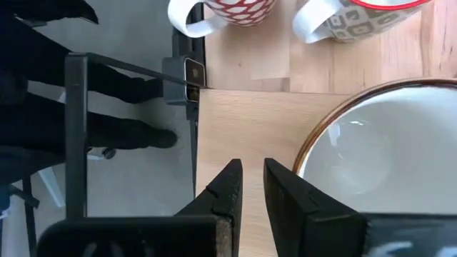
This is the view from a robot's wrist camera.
[request] Which ways, and how much each, should the gripper shift so its fingertips land on the red-rimmed mug located at (346, 21)?
A: 69 millimeters to the left, 70 millimeters down, 83 millimeters forward B: 69 millimeters to the right, 70 millimeters down, 83 millimeters forward C: 69 millimeters to the right, 70 millimeters up, 83 millimeters forward D: 69 millimeters to the left, 70 millimeters up, 83 millimeters forward
[reply] C
